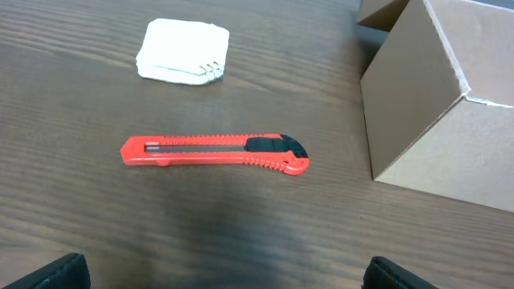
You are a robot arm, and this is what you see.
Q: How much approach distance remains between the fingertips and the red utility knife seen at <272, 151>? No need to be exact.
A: 150 mm
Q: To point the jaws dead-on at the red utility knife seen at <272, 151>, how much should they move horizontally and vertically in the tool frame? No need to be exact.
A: right: 38 mm and down: 23 mm
